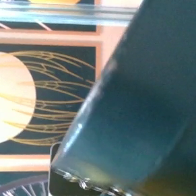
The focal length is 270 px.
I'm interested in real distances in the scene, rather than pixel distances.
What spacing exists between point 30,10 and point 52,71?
0.597ft

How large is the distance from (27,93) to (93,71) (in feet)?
0.616

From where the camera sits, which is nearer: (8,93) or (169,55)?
(169,55)

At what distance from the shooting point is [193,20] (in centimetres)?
5.2

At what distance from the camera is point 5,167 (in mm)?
698

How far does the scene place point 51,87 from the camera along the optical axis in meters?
0.750

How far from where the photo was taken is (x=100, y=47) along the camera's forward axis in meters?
0.776

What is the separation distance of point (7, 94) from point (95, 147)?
2.364 feet

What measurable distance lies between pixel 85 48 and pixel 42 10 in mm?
158

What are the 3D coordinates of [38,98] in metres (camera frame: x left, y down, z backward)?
(0.159, 0.001, -0.742)

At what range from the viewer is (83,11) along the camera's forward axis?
774mm

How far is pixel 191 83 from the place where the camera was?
52mm

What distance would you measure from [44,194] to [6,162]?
12.8 centimetres

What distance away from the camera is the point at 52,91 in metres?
0.747

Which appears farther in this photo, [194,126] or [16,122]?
[16,122]

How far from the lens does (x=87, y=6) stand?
76.8cm

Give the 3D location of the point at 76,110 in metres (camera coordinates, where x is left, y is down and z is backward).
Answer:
(0.057, 0.036, -0.734)

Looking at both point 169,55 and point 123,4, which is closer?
point 169,55

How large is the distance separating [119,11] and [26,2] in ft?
0.852

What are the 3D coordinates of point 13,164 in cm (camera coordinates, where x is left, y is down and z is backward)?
(21.7, 17.3, -70.0)

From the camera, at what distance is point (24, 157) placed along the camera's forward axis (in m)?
0.704
